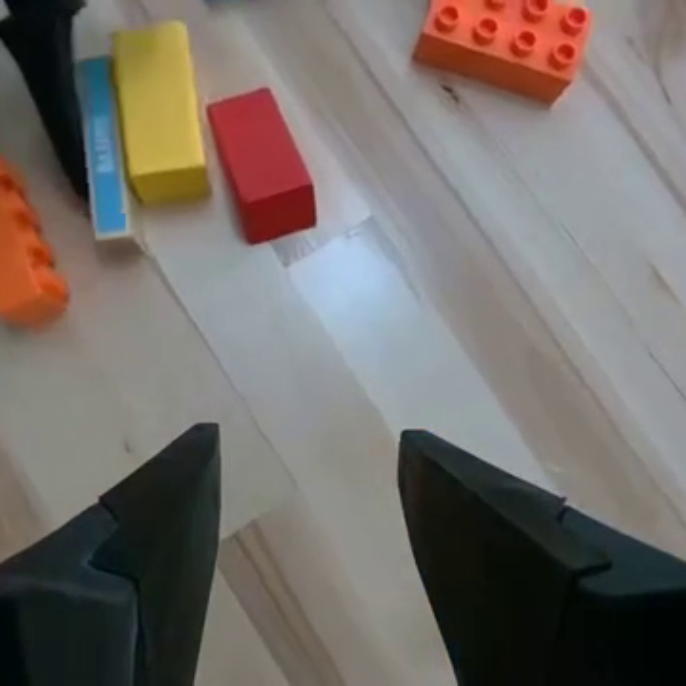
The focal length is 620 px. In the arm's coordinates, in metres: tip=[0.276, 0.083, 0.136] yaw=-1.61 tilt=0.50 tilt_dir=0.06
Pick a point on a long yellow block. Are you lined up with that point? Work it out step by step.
Long yellow block: pixel (153, 58)
Where the gripper would land: (300, 442)
Error right in the image ≈ -0.057 m
Error up in the image ≈ 0.146 m
Image right, in the arm's axes = (cos(yaw), sin(yaw)) = (cos(-1.61), sin(-1.61)) = (-0.039, -0.999)
Image up, in the arm's axes = (-sin(yaw), cos(yaw)) = (0.999, -0.039)
Move = error right × image right + error up × image up = -0.057 × (-0.039, -0.999) + 0.146 × (0.999, -0.039) = (0.148, 0.051) m
New position = tip + move = (0.276, 0.083) + (0.148, 0.051) = (0.424, 0.134) m
Length of the move = √(0.148² + 0.051²) = 0.157 m
Lined up (within 0.02 m)? 0.157 ≥ 0.02, so no
